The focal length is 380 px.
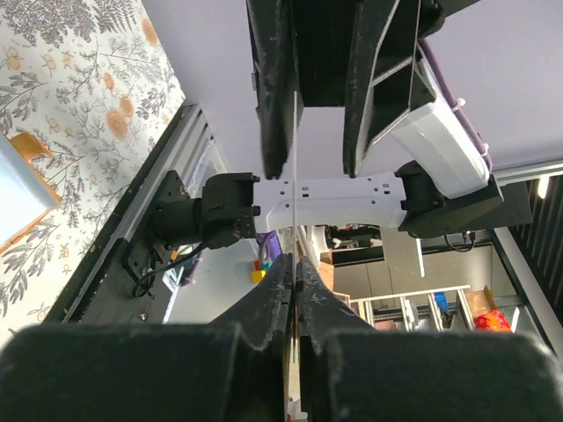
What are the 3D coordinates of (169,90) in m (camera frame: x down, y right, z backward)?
(-0.205, -0.191, -0.656)

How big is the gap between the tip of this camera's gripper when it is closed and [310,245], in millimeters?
1431

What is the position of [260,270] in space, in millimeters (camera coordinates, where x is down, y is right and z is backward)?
(142, -48, -909)

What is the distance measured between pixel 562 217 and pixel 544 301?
92.5 cm

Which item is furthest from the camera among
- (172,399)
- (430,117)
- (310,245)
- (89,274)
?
(310,245)

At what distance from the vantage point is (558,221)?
364.4 centimetres

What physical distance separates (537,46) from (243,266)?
706 millimetres

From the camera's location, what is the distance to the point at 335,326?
7.9 centimetres

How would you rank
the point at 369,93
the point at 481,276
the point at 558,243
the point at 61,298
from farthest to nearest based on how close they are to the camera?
1. the point at 481,276
2. the point at 558,243
3. the point at 61,298
4. the point at 369,93

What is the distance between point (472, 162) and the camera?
15.32 inches

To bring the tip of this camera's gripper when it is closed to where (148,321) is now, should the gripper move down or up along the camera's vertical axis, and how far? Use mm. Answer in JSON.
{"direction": "down", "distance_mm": 118}

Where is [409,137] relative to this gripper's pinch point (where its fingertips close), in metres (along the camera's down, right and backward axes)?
(-0.089, 0.116, -0.201)

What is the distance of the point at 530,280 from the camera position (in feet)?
12.87

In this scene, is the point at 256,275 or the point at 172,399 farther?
the point at 256,275

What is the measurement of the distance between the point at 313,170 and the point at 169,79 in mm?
344

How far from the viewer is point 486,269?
4.20 metres

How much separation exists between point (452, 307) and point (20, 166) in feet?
15.61

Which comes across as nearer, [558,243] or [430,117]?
[430,117]

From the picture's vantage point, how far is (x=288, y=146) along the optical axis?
5.13 inches

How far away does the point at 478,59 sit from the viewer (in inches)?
25.99

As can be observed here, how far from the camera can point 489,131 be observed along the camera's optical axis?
2.460 feet

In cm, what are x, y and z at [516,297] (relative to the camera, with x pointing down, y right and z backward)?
(94.5, 256.9, -397.2)

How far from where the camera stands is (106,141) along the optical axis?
47.0cm

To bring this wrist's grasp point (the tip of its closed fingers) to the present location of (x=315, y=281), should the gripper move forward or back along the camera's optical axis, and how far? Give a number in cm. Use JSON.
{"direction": "back", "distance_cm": 3.8}

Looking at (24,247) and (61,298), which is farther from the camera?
(61,298)

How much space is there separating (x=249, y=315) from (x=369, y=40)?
0.10m

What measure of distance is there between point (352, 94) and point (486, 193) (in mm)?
366
